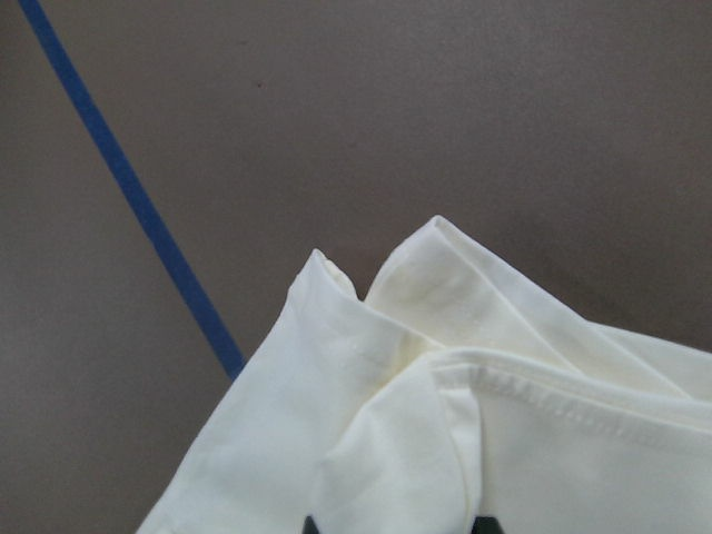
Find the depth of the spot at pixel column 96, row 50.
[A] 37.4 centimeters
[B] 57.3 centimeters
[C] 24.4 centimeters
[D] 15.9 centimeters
C
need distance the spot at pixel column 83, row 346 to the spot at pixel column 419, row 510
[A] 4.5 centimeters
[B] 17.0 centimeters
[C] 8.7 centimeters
B
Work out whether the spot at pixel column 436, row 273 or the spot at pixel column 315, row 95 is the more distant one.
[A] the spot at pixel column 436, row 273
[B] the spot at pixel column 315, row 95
B
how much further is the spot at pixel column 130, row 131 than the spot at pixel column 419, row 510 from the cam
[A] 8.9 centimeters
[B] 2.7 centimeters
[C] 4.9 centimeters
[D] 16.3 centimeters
A
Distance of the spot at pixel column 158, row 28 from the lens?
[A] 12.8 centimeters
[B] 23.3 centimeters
B
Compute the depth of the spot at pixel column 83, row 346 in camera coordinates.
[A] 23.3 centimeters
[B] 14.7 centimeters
A
